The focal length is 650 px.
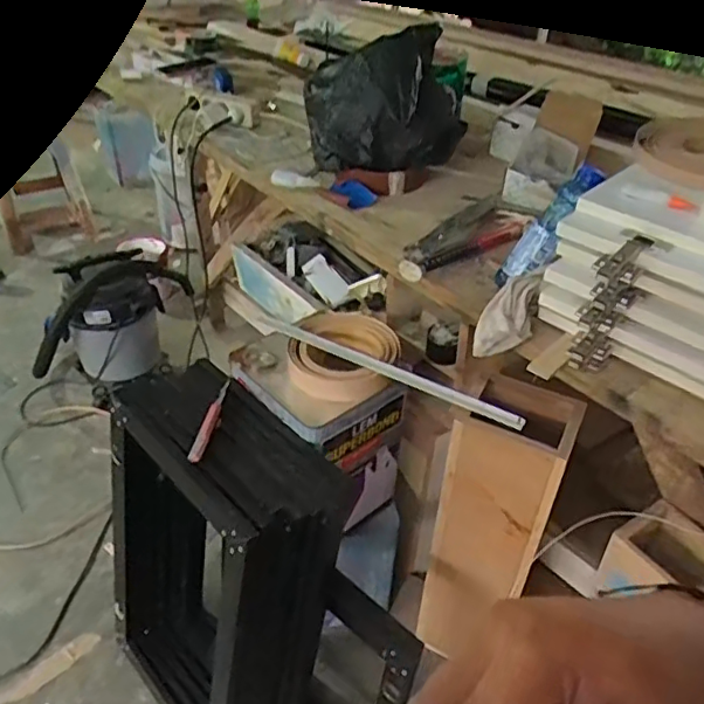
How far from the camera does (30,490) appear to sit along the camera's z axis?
1712 mm

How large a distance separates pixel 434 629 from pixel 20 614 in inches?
36.28

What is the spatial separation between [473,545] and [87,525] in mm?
983

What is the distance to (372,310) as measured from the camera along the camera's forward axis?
1.242 meters

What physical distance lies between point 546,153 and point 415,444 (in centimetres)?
65.2

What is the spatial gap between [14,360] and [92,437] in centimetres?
44.6

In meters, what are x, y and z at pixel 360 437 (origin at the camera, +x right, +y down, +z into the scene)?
(0.015, 0.147, 1.111)

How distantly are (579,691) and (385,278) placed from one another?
100.8cm

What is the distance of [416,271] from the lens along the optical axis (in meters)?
1.041

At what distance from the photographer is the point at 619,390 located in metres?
0.850

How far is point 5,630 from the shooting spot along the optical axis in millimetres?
1430

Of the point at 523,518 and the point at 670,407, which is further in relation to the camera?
the point at 523,518

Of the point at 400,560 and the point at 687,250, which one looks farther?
the point at 400,560

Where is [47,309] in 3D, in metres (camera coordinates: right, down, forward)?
(-1.072, -0.150, 2.292)

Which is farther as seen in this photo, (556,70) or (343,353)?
(556,70)

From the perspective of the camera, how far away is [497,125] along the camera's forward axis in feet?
4.830

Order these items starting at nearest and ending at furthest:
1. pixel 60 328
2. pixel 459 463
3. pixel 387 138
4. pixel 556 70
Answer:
1. pixel 459 463
2. pixel 387 138
3. pixel 556 70
4. pixel 60 328

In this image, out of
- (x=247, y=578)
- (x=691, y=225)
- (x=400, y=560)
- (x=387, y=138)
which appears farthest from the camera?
(x=400, y=560)

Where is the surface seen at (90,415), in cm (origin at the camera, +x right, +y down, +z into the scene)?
(-80.1, 19.5, 199.6)

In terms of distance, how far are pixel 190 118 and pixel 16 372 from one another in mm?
1095

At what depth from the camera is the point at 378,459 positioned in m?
1.170

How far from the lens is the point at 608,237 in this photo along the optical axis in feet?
2.658

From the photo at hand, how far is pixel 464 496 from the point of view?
1083 mm
